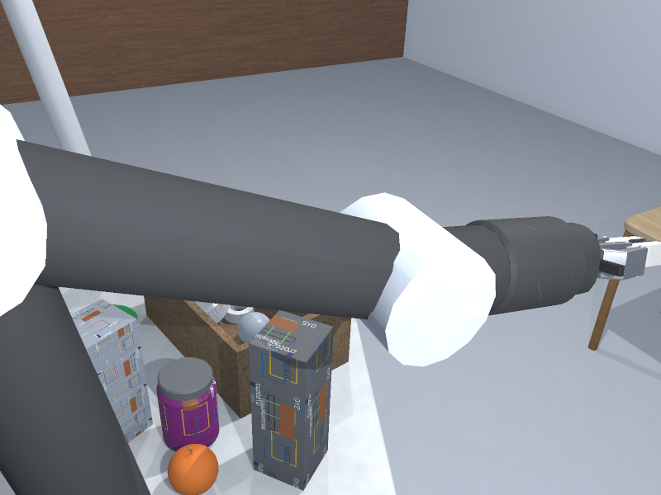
**How far are the jar at [187, 403] and pixel [197, 351] from each other in cm?**
16.5 centimetres

**depth from camera for pixel [470, 412]
Measure in cm.**
173.1 centimetres

**Let me know the depth of the box at [290, 397]. Measure in cm.**
70.4 centimetres

